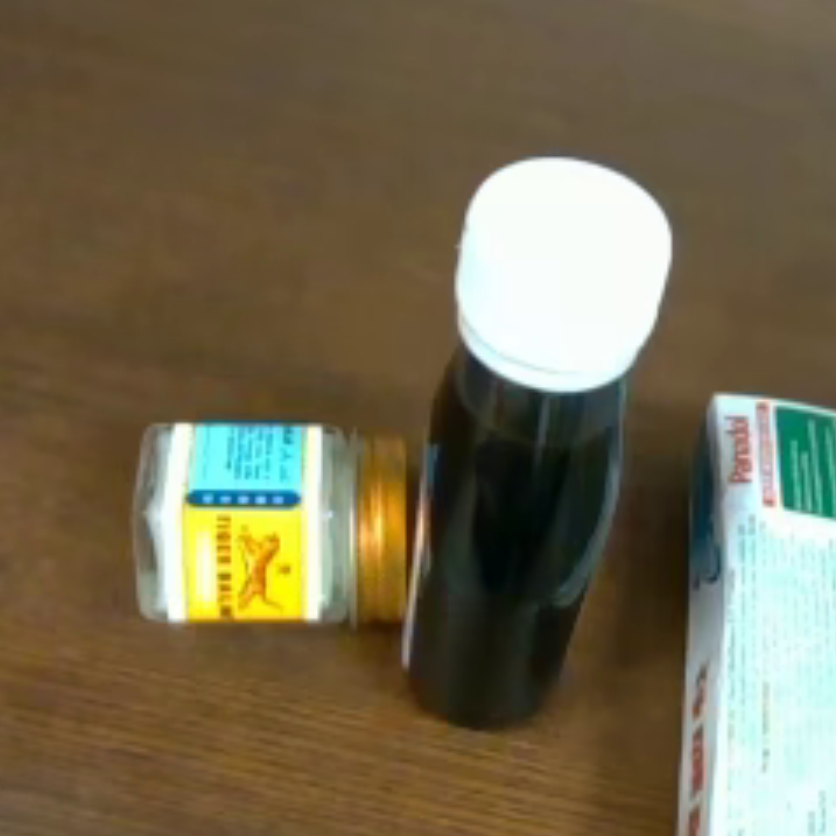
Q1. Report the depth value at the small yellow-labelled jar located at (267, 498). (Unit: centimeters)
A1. 21.2

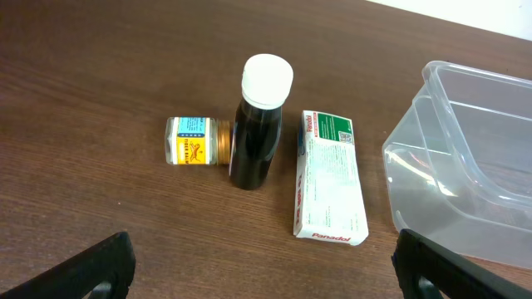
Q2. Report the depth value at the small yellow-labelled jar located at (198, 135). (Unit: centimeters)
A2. 21.1

